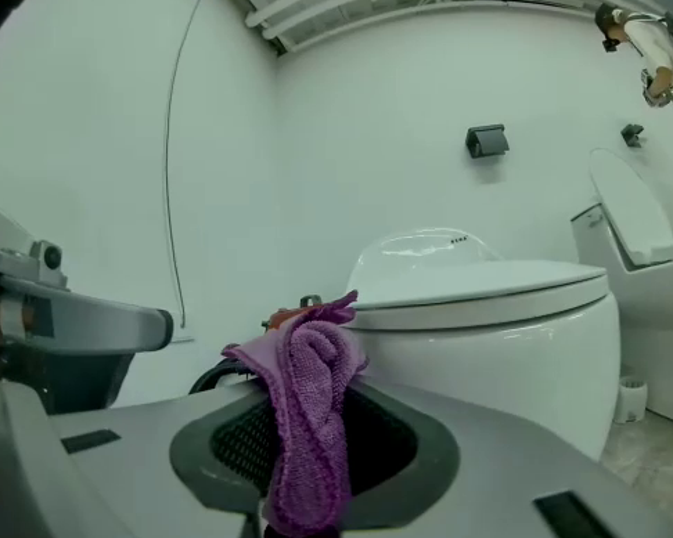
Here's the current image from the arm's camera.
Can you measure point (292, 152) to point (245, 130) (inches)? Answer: The distance is about 12.7 inches.
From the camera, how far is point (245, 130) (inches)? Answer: 37.9 inches from the camera.
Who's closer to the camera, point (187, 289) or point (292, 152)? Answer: point (187, 289)
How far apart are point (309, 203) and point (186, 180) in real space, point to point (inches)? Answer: I get 25.0 inches.
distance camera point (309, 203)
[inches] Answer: That's 43.8 inches.
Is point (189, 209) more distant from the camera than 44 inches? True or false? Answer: false
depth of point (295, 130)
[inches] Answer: Depth: 47.7 inches.
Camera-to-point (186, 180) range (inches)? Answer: It's about 24.1 inches away.
